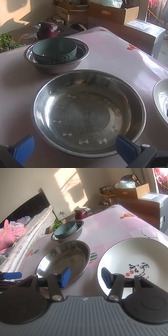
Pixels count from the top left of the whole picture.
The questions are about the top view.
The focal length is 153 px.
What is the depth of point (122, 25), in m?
0.960
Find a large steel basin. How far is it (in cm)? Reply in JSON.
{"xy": [90, 111], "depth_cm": 29.5}
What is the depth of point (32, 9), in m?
1.641
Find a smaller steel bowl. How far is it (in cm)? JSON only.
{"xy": [57, 61], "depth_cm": 34.5}
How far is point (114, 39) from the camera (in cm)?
56.1
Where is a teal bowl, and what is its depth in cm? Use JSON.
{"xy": [54, 52], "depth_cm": 41.1}
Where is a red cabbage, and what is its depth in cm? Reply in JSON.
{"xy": [47, 29], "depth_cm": 60.5}
